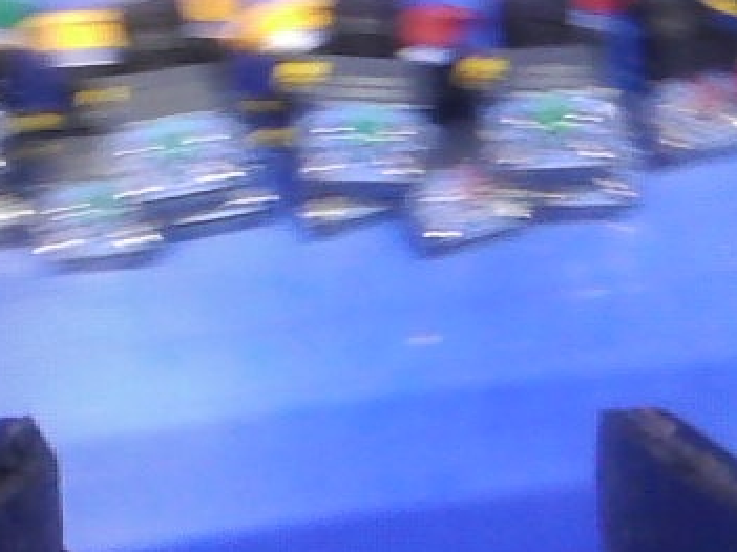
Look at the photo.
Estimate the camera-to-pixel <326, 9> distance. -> 315 millimeters.
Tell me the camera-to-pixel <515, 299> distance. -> 345 millimeters.
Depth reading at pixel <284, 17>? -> 326 millimeters.
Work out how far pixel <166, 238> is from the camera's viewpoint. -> 333 millimeters.
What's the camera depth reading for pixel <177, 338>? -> 334 millimeters.
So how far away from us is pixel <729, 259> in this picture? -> 352 millimeters.
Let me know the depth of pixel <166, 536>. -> 323 millimeters.
